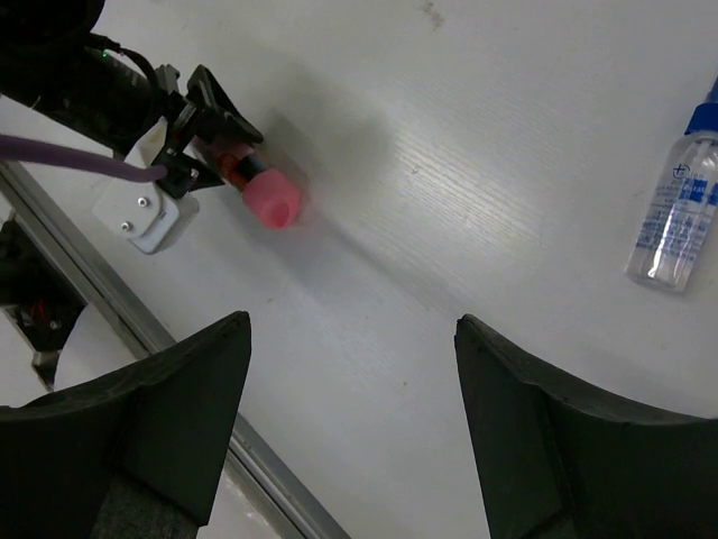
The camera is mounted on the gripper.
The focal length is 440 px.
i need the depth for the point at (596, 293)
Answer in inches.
about 11.3 in
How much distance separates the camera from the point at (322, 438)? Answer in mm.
about 376 mm
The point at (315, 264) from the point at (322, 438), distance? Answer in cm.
about 14.9 cm
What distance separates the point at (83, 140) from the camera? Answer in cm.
about 53.6 cm
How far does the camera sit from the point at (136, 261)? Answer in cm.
about 48.7 cm
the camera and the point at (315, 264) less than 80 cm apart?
yep
